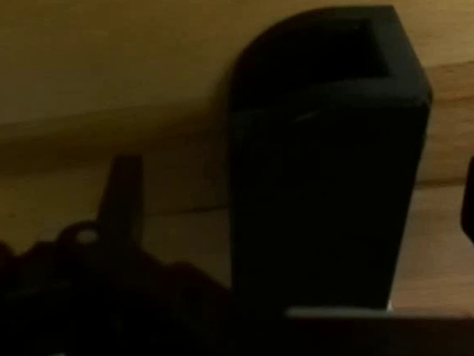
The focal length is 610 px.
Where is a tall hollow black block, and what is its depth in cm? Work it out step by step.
Position in the image: (330, 92)
Opposite edges: (230, 158), (420, 156)
Apparent size = √((420 - 230)² + (158 - 156)²) = 190 px
Actual size ≈ 4.7 cm
Depth = focal length · actual size / apparent size = 610 · 4.7 / 190 = 15.1 cm
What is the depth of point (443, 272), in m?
0.225
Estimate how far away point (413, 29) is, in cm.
16.7
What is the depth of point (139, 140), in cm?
19.4
